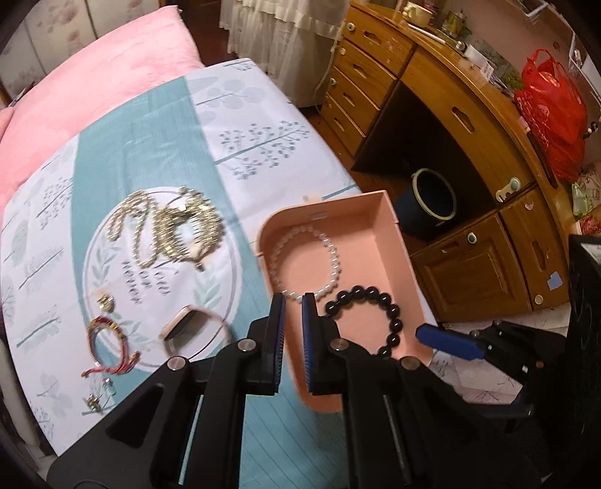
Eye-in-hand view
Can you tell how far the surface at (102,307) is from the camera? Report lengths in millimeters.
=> 182 millimeters
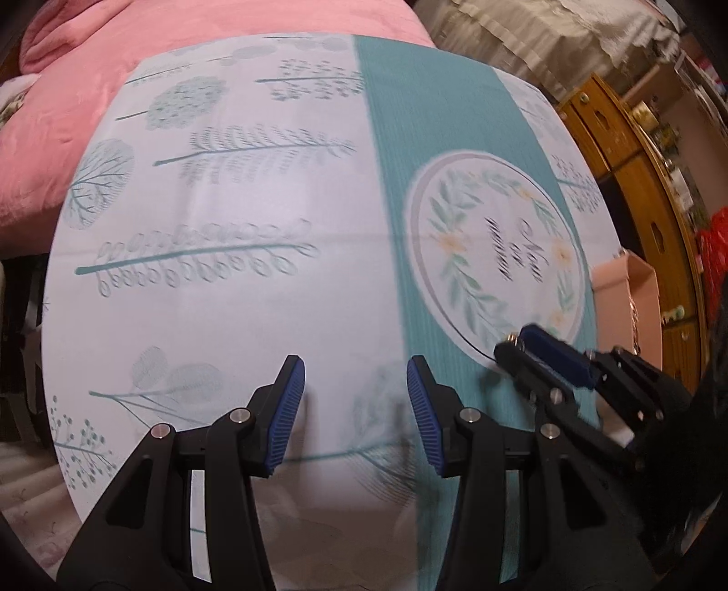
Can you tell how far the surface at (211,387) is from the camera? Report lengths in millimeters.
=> 138 millimeters
